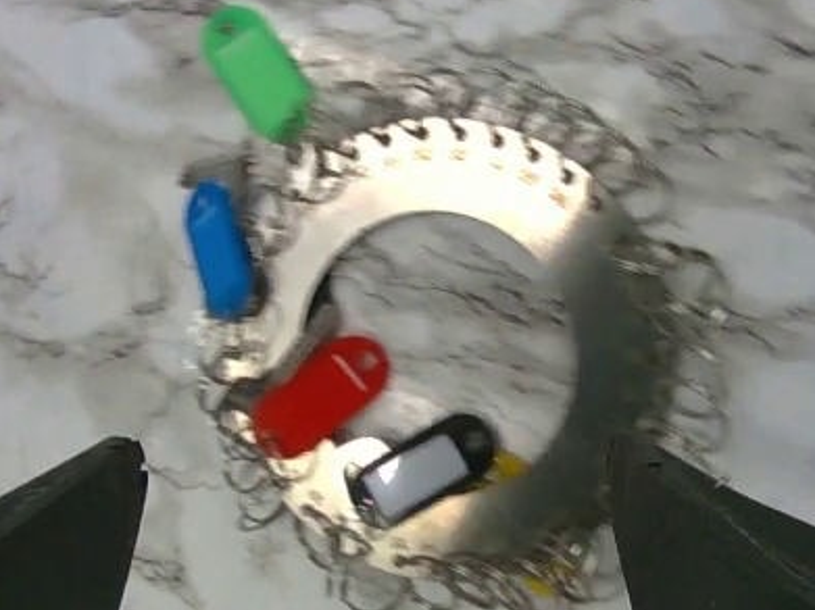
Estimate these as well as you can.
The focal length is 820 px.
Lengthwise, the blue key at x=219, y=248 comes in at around 4.8 cm.
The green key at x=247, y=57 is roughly 2.2 cm across.
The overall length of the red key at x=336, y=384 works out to 4.8 cm.
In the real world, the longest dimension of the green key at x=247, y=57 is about 4.9 cm.
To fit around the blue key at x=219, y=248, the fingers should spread 1.8 cm.
